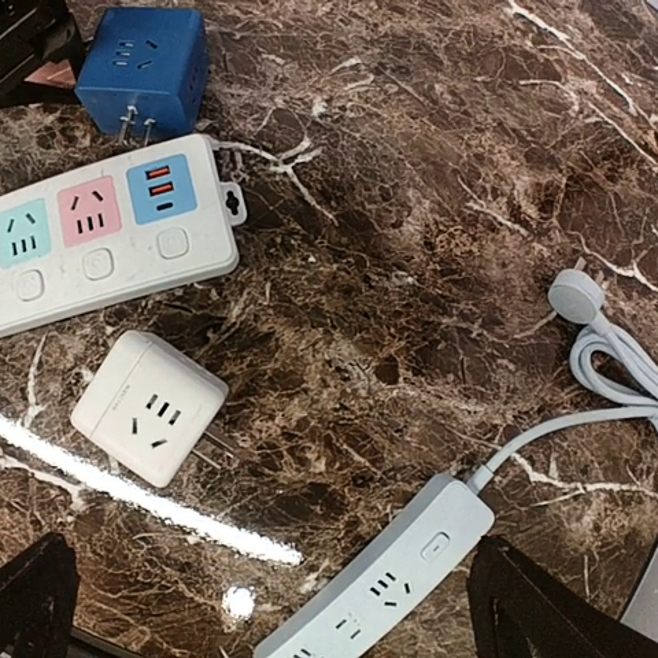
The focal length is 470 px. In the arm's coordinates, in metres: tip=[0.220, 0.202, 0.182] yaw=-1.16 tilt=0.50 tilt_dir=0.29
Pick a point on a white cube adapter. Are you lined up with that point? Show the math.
White cube adapter: pixel (147, 405)
Spot straight below the gripper: (257, 436)
Error right in the picture ~ -0.051 m
Error up in the picture ~ 0.024 m
Picture right, in the arm's axes = (cos(yaw), sin(yaw)) = (cos(-1.16), sin(-1.16)) = (0.399, -0.917)
Picture up, in the arm's axes = (-sin(yaw), cos(yaw)) = (0.917, 0.399)
Move = error right * picture right + error up * picture up = -0.051 * (0.399, -0.917) + 0.024 * (0.917, 0.399) = (0.002, 0.056) m
New position = tip + move = (0.220, 0.202) + (0.002, 0.056) = (0.222, 0.258) m
Length of the move = sqrt(0.002**2 + 0.056**2) = 0.056 m
Lined up (within 0.02 m)? 0.056 >= 0.02, so no
